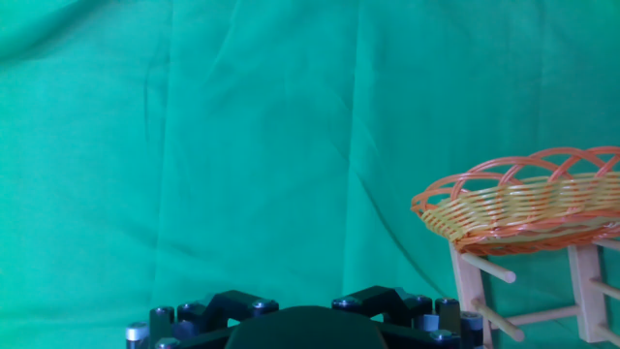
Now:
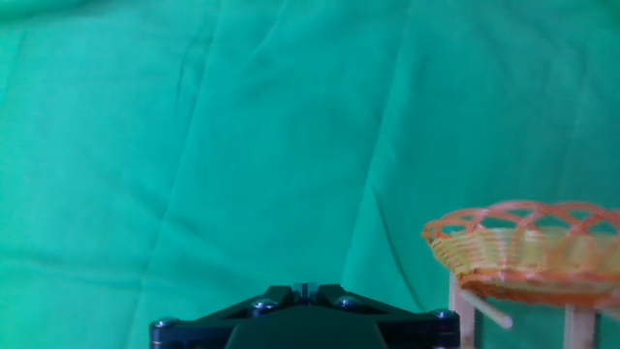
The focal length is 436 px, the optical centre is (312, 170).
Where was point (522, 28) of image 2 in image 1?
out of view
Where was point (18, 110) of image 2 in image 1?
out of view
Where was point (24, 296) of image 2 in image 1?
out of view
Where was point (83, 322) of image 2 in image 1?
out of view
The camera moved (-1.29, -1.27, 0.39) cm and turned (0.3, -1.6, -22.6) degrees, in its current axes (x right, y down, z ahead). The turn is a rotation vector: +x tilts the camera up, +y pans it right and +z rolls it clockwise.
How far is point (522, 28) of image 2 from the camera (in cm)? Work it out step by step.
Match in image 1: out of view, so can't triangulate
Depth by eye ≈ 41.6 cm
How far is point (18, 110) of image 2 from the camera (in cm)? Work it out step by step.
Match in image 1: out of view, so can't triangulate
Depth by eye ≈ 41.7 cm
